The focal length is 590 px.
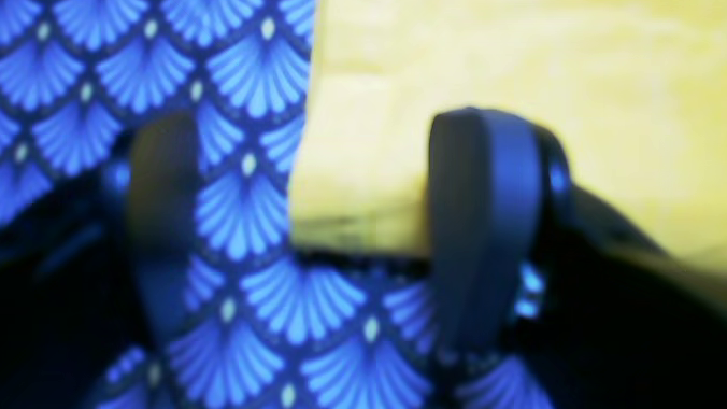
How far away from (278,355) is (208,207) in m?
0.04

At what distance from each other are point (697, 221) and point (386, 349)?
0.08 meters

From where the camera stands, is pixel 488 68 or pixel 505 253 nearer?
pixel 505 253

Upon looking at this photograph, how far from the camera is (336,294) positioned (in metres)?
0.15

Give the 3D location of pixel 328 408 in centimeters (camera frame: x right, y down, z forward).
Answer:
(-0.9, 5.3, 15.3)

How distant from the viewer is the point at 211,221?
0.529 feet

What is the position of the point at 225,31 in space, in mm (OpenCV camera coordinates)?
(-41, -51, 167)

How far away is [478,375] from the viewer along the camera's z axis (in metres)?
0.15

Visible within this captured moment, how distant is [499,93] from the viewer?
151 mm

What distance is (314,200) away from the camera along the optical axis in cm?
14.9

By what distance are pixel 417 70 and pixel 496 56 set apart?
0.02 m

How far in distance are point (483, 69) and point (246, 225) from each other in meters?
0.07

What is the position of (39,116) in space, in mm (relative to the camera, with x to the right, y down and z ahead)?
(-102, -28, 175)

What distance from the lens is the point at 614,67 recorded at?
148mm

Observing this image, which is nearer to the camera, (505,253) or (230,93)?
(505,253)

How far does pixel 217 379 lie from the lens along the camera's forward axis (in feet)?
0.52

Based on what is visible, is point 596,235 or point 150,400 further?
point 150,400

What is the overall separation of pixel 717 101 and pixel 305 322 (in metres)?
0.11

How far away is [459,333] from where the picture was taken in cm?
9.9

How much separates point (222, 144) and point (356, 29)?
49mm

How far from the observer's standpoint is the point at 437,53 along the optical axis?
0.15 meters
